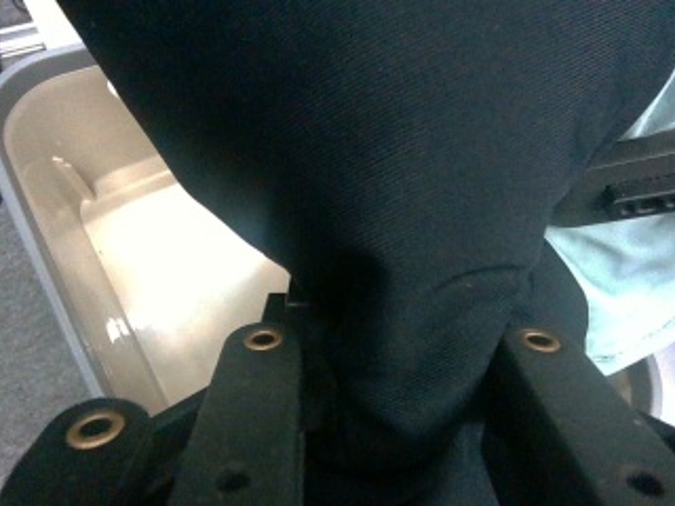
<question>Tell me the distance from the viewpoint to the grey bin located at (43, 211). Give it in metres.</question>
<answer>0.197 metres or so.</answer>
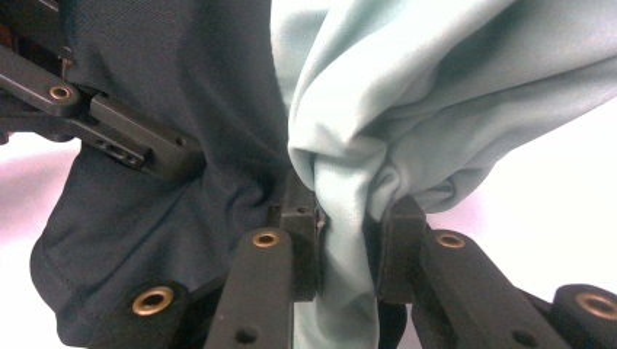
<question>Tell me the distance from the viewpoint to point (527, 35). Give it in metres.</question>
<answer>0.056 metres or so.</answer>
